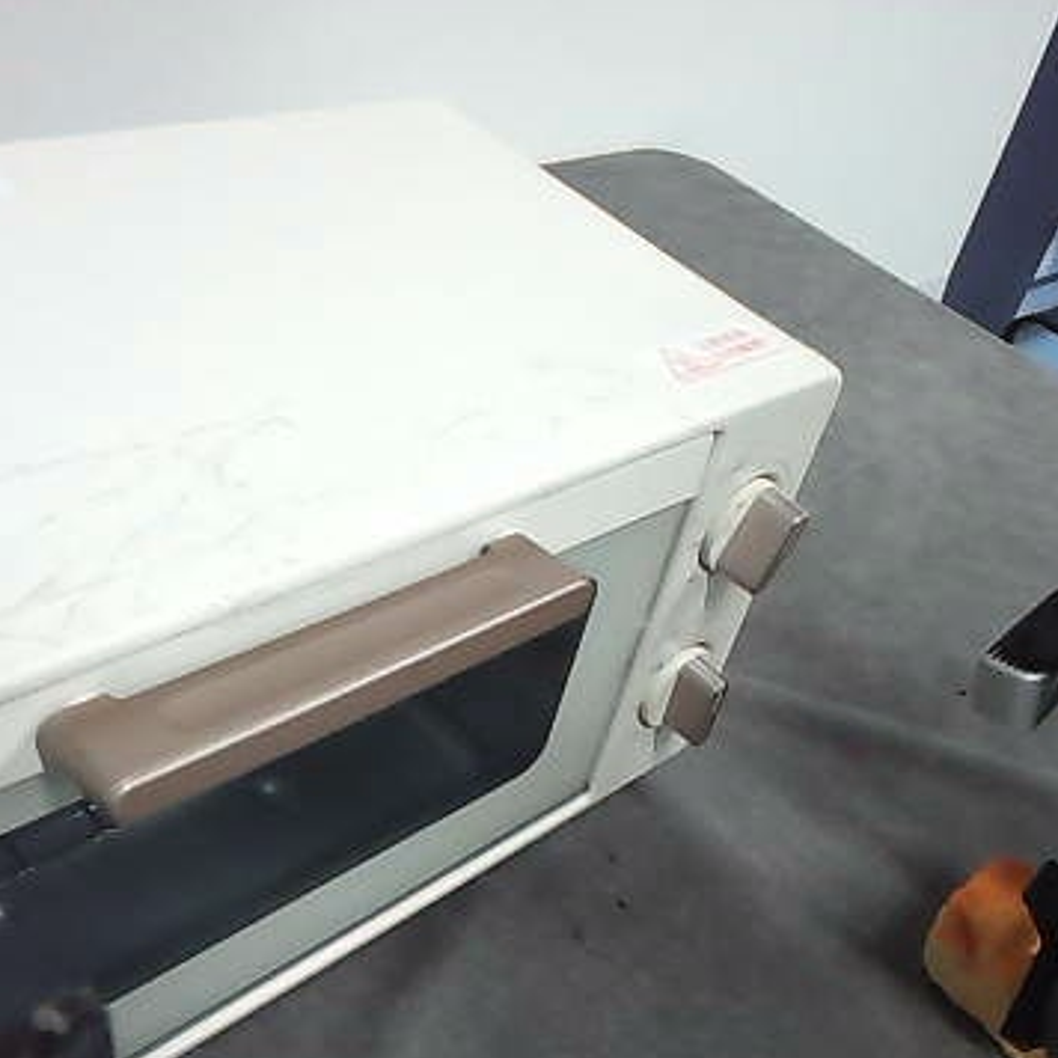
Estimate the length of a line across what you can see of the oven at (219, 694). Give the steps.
Actual size ≈ 29.1 cm
Opposite edges: (160, 129), (253, 1012)
Size in pixels = √((253 - 160)² + (1012 - 129)²) = 888 px
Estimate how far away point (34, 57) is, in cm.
70.4
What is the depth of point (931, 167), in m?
1.503
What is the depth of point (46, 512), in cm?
29.6
